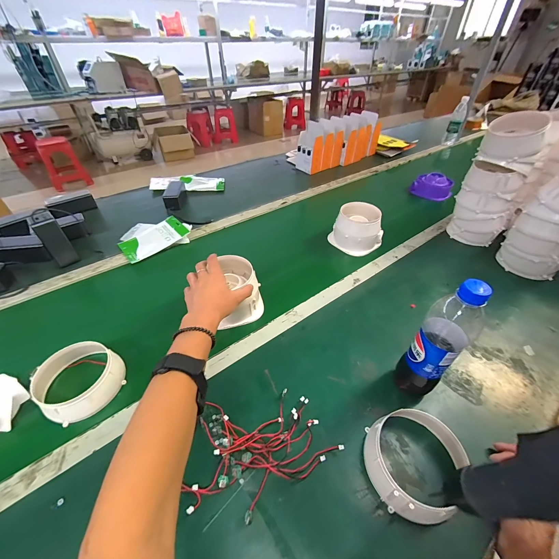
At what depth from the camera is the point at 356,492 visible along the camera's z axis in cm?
34.9

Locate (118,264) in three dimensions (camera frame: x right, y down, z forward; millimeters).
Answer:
(-433, -40, 707)

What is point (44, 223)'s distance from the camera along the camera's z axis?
61.2 centimetres

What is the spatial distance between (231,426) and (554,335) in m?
0.667

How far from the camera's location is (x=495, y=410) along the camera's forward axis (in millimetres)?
431

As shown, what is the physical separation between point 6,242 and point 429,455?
105.0cm

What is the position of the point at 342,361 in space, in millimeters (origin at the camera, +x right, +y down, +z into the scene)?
(118, 155, 498)

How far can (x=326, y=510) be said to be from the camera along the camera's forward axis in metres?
0.338

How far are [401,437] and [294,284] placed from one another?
55.5 cm

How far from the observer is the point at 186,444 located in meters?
0.273

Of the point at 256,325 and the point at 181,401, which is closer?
the point at 181,401

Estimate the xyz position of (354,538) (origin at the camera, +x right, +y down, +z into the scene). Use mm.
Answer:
(92, 316, 321)

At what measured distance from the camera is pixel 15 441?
41.2cm

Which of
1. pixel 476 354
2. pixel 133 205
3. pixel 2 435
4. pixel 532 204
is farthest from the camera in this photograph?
pixel 133 205

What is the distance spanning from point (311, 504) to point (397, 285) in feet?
1.565

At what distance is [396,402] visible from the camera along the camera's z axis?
17.59 inches

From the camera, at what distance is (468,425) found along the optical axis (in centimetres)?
41.0

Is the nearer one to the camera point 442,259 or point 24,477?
point 24,477

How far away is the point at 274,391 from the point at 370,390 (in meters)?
0.167

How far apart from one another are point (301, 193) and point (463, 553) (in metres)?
1.000

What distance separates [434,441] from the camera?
1.308ft

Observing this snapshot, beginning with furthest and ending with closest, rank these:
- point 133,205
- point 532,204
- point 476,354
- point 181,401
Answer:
point 133,205 → point 532,204 → point 476,354 → point 181,401

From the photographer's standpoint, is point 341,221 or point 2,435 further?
point 341,221
